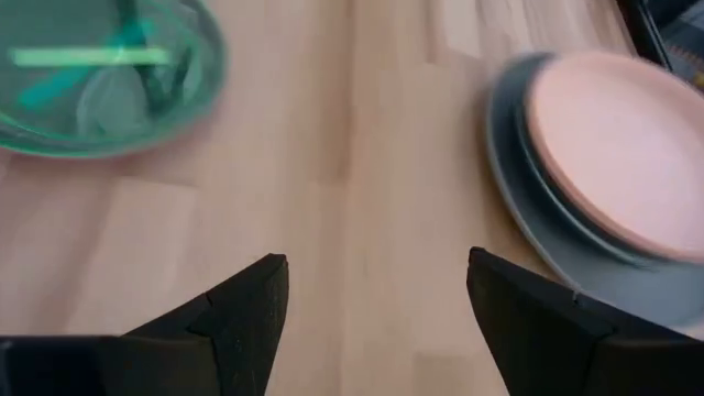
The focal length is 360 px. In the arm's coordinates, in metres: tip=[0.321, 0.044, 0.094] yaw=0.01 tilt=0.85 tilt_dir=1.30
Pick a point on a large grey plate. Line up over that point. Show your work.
Large grey plate: at (658, 292)
Where the gripper would land: (311, 309)
Offset right in the image ≈ 0.270 m
Offset up in the image ≈ 0.025 m
Image right, in the arm's axes = (cos(yaw), sin(yaw)) = (cos(0.01), sin(0.01)) = (1.000, 0.010)
Image up, in the arm's axes = (-sin(yaw), cos(yaw)) = (-0.010, 1.000)
Move = offset right · image right + offset up · image up = 0.270 · (1.000, 0.010) + 0.025 · (-0.010, 1.000) = (0.270, 0.028) m
Target = tip + move = (0.321, 0.044) + (0.270, 0.028) = (0.591, 0.072) m
Distance to move = √(0.270² + 0.028²) = 0.271 m
Lined up to begin with (within 0.02 m)? 0.271 ≥ 0.02, so no
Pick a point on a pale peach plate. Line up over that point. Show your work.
Pale peach plate: at (617, 114)
Where the gripper would land: (311, 309)
Offset right in the image ≈ 0.239 m
Offset up in the image ≈ 0.161 m
Image right, in the arm's axes = (cos(yaw), sin(yaw)) = (cos(0.01), sin(0.01)) = (1.000, 0.010)
Image up, in the arm's axes = (-sin(yaw), cos(yaw)) = (-0.010, 1.000)
Move = offset right · image right + offset up · image up = 0.239 · (1.000, 0.010) + 0.161 · (-0.010, 1.000) = (0.237, 0.163) m
Target = tip + move = (0.321, 0.044) + (0.237, 0.163) = (0.558, 0.207) m
Distance to move = √(0.237² + 0.163²) = 0.288 m
Lined up to begin with (within 0.02 m)? 0.288 ≥ 0.02, so no
